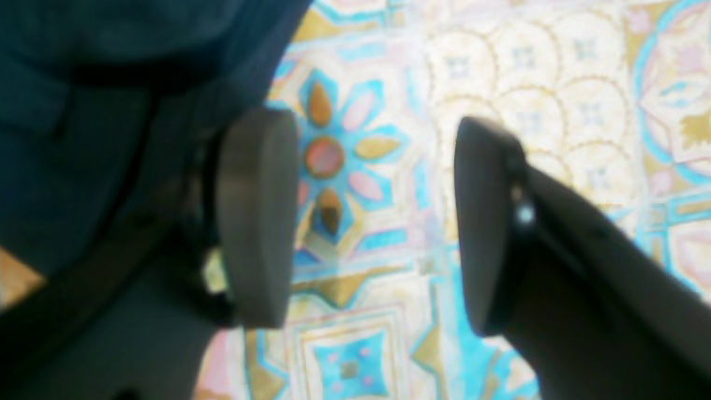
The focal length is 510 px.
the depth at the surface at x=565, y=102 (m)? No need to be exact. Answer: 0.22
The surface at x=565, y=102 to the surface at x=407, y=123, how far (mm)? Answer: 70
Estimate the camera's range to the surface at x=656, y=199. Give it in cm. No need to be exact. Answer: 22
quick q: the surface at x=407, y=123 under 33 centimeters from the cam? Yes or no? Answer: Yes.
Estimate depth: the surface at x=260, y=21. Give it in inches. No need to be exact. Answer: 8
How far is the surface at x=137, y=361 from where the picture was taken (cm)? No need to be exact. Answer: 7
